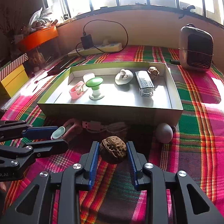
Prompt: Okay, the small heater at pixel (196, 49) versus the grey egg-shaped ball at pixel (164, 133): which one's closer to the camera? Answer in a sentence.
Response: Of the two, the small heater at pixel (196, 49) and the grey egg-shaped ball at pixel (164, 133), the one nearest the camera is the grey egg-shaped ball.

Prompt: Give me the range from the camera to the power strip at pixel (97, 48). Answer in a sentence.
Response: In this image, the depth of the power strip at pixel (97, 48) is roughly 0.422 metres.

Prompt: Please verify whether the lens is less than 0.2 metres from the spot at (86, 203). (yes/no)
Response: Yes

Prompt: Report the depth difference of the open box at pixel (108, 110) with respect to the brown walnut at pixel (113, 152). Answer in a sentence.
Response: The range offset of the open box at pixel (108, 110) beyond the brown walnut at pixel (113, 152) is 0.045 metres.

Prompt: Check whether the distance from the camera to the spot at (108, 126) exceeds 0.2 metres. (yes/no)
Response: No

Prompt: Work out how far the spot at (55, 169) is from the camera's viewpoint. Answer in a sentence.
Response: The estimated depth of the spot at (55, 169) from the camera is 0.127 metres.

